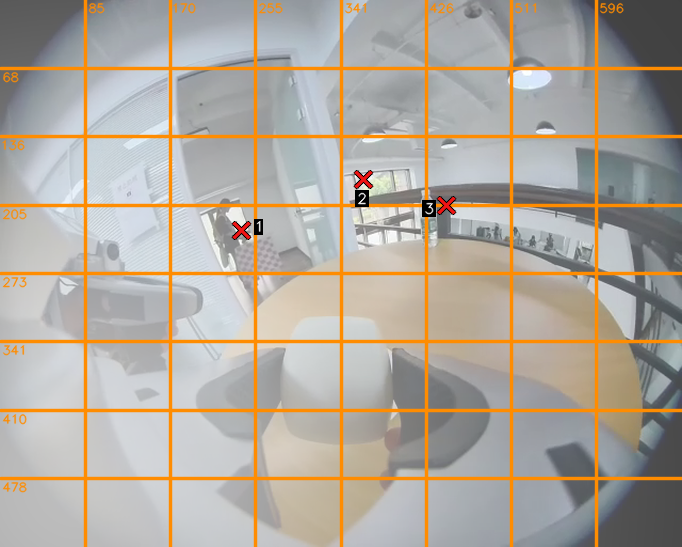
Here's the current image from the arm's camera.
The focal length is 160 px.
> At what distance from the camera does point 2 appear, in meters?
~4.66 m
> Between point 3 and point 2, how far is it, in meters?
~4.75 m
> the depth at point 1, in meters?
~3.61 m
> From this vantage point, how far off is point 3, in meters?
~0.64 m
